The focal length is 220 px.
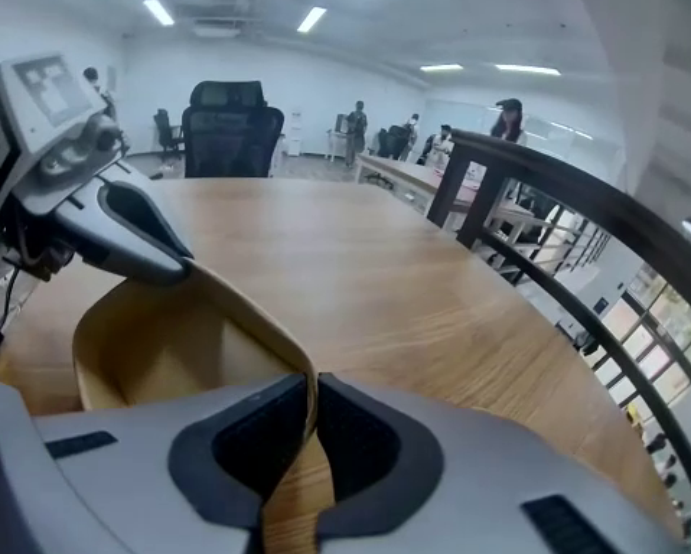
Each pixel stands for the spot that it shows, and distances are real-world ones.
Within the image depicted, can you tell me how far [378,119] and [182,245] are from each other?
6.094 m

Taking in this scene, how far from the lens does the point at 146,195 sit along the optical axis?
12.4 cm

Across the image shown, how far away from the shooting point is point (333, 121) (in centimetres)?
455.3

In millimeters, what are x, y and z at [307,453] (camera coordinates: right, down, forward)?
(-24, 132, 135)

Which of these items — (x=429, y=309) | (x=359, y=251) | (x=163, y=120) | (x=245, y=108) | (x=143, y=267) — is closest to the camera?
(x=143, y=267)

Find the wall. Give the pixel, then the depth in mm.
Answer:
[332,132], 4654 mm

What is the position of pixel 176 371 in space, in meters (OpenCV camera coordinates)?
(-0.130, 0.077, 0.134)

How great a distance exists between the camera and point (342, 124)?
14.702 feet

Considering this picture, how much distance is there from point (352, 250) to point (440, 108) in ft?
19.879

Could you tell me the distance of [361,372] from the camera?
0.197 meters

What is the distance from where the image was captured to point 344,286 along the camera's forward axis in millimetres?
290

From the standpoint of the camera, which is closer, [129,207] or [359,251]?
[129,207]

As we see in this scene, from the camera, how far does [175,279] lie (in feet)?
0.447

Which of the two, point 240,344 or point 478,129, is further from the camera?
point 478,129

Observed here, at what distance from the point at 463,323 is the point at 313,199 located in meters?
0.426

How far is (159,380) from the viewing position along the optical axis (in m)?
0.129

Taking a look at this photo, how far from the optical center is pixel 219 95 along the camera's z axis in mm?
708

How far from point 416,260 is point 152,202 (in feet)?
1.254
